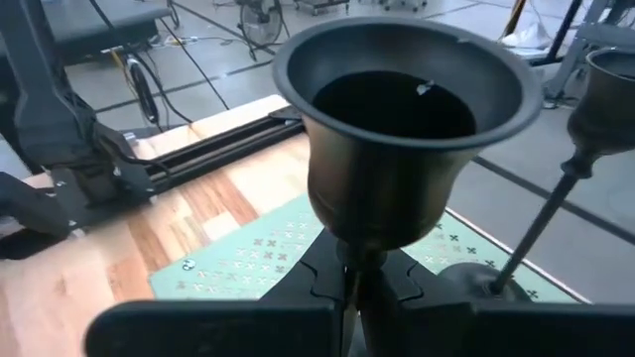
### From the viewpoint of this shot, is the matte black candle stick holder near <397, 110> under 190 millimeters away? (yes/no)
yes

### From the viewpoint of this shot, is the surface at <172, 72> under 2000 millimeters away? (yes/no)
no

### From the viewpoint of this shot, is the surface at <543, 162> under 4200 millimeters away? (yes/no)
yes

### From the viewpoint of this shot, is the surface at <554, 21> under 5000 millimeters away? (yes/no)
yes

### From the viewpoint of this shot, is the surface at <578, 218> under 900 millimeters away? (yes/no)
no

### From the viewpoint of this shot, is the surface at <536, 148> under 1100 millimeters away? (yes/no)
no

